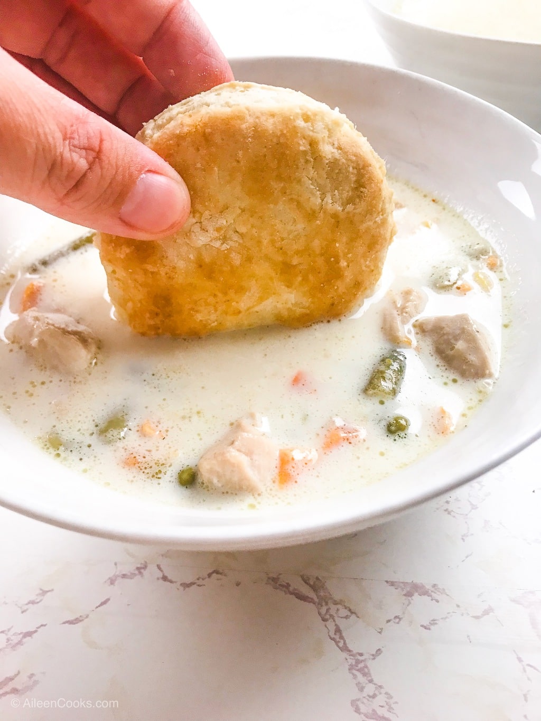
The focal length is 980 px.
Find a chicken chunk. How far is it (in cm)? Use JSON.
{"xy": [54, 340], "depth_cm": 23.7}
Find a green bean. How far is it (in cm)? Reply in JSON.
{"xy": [62, 252], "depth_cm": 27.0}
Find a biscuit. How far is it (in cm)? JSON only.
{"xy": [257, 217], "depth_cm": 22.6}
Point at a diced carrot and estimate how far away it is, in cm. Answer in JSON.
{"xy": [342, 434], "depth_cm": 22.0}
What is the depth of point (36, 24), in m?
0.266
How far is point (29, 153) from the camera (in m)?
0.190
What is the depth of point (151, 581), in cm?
21.1
